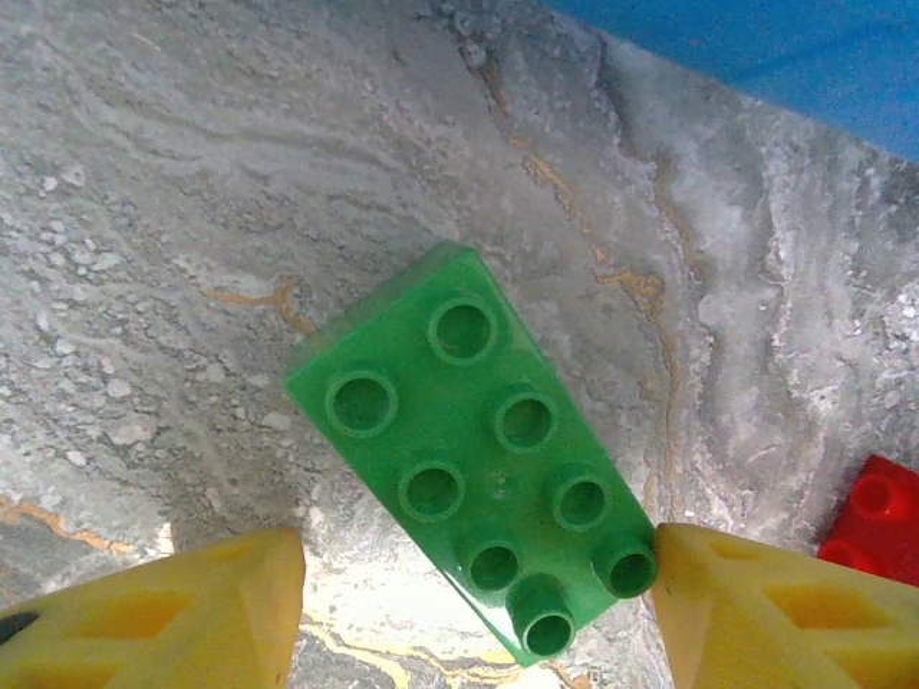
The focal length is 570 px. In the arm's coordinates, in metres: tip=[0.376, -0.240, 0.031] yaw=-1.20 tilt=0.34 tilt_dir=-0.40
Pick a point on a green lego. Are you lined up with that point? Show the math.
Green lego: pixel (428, 383)
Spot straight below the gripper: (474, 557)
Error right in the image ≈ -0.008 m
Error up in the image ≈ 0.032 m
Image right, in the arm's axes = (cos(yaw), sin(yaw)) = (cos(-1.20), sin(-1.20)) = (0.362, -0.932)
Image up, in the arm's axes = (-sin(yaw), cos(yaw)) = (0.932, 0.362)
Move = error right × image right + error up × image up = -0.008 × (0.362, -0.932) + 0.032 × (0.932, 0.362) = (0.027, 0.019) m
Goal = tip + move = (0.376, -0.240) + (0.027, 0.019) = (0.403, -0.221) m
Length of the move = √(0.027² + 0.019²) = 0.033 m
Lined up (within 0.02 m)? 0.033 ≥ 0.02, so no
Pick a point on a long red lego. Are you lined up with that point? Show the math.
Long red lego: pixel (872, 538)
Spot straight below the gripper: (474, 557)
Error right in the image ≈ 0.084 m
Error up in the image ≈ -0.009 m (measured parallel to the ground, though from here the point appears above the landing spot)
Image right, in the arm's axes = (cos(yaw), sin(yaw)) = (cos(-1.20), sin(-1.20)) = (0.362, -0.932)
Image up, in the arm's axes = (-sin(yaw), cos(yaw)) = (0.932, 0.362)
Move = error right × image right + error up × image up = 0.084 × (0.362, -0.932) + (-0.009) × (0.932, 0.362) = (0.022, -0.082) m
Goal = tip + move = (0.376, -0.240) + (0.022, -0.082) = (0.398, -0.322) m
Length of the move = √(0.022² + (-0.082)²) = 0.085 m
Lined up (within 0.02 m)? 0.085 ≥ 0.02, so no
